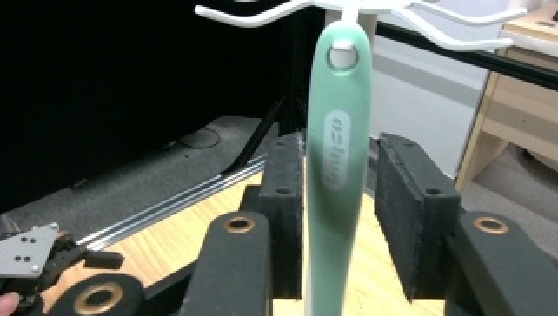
**How far away does point (553, 13) sit from the point where this was shot (cm)? Round it.**
around 131 cm

**At what distance from the camera does point (18, 219) appear (cm)? Round it.**
around 142 cm

**How far is it from point (18, 219) over to point (553, 13) (cm)? Round it.**
around 210 cm

**How far from the camera would you say point (536, 0) is (cm)? Round it.**
around 134 cm

